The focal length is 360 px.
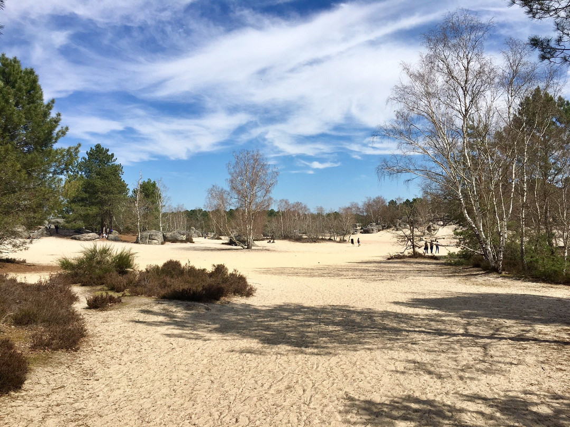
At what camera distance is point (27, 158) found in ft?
51.6

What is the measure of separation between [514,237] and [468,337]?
12.1 meters

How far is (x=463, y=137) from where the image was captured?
15145 millimetres

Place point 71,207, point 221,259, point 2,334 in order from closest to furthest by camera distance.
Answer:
1. point 2,334
2. point 221,259
3. point 71,207

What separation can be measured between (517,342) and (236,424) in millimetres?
5135

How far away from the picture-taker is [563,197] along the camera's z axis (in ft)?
43.8

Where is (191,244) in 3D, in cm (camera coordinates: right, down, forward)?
(-1211, 401, 4604)

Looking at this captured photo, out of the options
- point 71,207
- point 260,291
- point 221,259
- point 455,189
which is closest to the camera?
point 260,291

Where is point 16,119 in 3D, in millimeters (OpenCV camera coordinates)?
(-11984, -4205, 15882)

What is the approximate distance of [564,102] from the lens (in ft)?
58.9

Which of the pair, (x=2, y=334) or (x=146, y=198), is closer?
(x=2, y=334)

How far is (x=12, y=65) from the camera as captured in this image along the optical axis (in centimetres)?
1715

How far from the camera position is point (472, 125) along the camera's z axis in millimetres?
15309

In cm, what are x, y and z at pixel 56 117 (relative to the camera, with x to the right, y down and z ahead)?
(-1170, -492, 1827)

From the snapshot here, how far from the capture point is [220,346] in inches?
250

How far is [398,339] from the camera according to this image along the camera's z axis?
6.56m

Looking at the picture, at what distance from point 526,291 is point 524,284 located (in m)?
1.84

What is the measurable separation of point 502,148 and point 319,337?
13113mm

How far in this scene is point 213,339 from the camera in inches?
266

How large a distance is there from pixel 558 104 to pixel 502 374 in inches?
643

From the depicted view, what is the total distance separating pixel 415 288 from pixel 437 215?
10306mm

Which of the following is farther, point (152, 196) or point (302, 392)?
point (152, 196)
